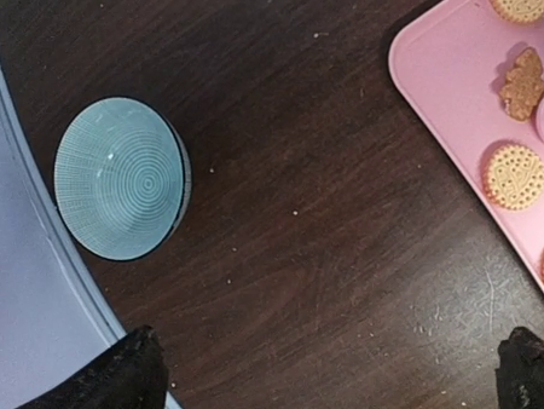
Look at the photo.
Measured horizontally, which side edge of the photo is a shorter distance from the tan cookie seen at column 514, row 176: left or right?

right

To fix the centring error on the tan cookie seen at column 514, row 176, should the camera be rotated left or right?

right

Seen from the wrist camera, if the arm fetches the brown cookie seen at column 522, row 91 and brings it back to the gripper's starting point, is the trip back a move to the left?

yes

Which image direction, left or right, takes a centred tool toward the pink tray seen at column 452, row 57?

right

